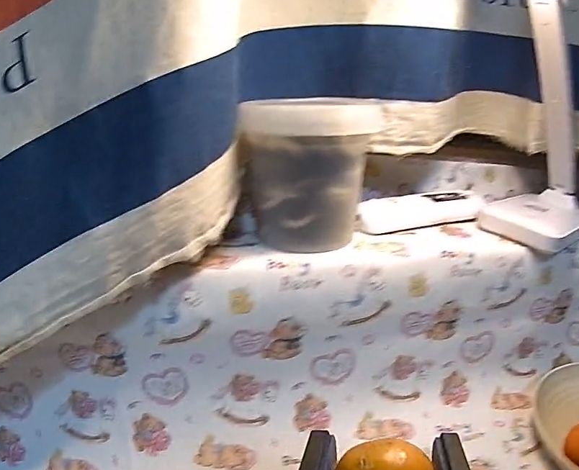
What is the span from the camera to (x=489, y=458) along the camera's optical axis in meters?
0.289

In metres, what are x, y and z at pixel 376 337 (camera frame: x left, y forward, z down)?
(-0.068, 0.333, 0.079)

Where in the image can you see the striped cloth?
(20, 88)

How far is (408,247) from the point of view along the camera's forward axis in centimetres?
33.0

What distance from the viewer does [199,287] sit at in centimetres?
29.6

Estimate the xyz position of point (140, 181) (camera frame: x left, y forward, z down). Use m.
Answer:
(0.085, 0.242, -0.033)

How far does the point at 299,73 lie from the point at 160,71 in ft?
0.493

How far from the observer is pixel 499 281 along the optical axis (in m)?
0.337

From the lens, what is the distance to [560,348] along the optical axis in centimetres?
37.6

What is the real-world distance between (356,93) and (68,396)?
328mm

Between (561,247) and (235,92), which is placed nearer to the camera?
(235,92)

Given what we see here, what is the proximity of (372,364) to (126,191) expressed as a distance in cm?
22.9

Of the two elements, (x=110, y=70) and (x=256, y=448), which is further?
(x=256, y=448)

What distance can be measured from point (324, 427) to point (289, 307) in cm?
11.0

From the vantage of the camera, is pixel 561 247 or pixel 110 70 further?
pixel 561 247

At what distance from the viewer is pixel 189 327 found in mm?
298

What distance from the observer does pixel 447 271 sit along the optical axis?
1.069 ft

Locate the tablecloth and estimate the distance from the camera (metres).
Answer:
(308, 368), 0.332 metres

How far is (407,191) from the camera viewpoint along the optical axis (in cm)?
42.8
